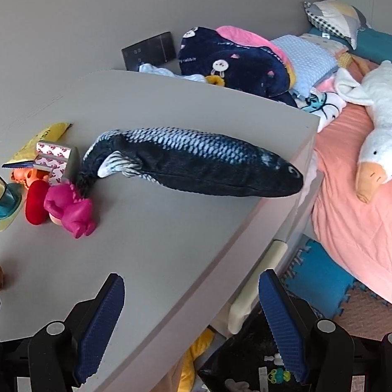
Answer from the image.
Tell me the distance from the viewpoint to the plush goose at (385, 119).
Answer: 0.632 m
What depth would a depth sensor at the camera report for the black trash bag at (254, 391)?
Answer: 0.621 m
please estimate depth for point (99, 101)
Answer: 0.430 m
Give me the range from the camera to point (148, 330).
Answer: 0.167 m
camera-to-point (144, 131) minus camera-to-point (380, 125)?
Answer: -0.401 m
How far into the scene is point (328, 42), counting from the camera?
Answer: 1.168 m
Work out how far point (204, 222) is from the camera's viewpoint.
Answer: 0.225 m
